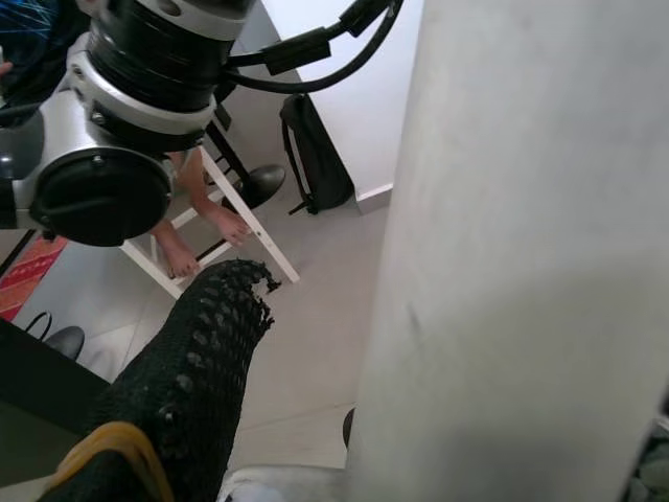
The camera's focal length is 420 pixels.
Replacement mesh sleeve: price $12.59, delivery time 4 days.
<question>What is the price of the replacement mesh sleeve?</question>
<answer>The replacement mesh sleeve costs $12.59.</answer>
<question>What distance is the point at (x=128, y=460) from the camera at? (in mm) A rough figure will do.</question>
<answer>approximately 61mm</answer>
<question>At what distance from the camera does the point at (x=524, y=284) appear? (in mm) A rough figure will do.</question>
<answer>approximately 67mm</answer>
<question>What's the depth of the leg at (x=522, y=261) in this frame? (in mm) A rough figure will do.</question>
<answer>approximately 66mm</answer>
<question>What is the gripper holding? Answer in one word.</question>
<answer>Nothing</answer>
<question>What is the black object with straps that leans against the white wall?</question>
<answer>It is a black backpack or bag.</answer>
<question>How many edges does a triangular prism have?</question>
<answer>Nine edges</answer>
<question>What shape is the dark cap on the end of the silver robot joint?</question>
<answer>The dark cap is round.</answer>
